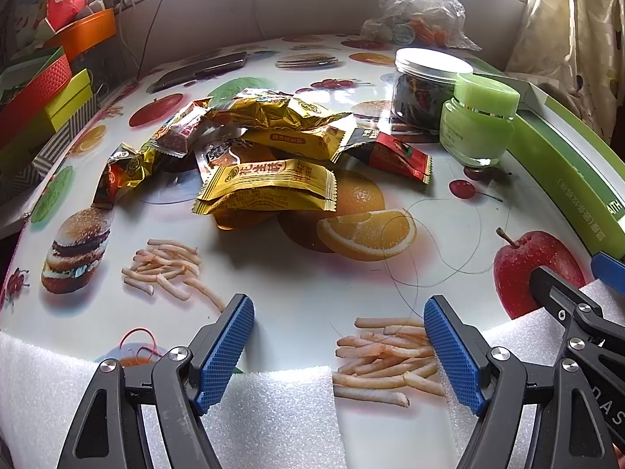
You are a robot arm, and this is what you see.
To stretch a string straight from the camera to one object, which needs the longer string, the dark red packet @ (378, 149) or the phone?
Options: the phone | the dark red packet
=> the phone
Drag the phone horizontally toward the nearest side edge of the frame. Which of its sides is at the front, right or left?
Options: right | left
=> left
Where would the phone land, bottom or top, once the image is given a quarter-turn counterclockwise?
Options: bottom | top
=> bottom
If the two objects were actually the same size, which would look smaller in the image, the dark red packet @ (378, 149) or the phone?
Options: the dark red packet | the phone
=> the phone
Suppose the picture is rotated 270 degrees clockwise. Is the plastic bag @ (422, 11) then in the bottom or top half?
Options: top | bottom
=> top
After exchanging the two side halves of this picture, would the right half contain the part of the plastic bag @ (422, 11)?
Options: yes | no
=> no
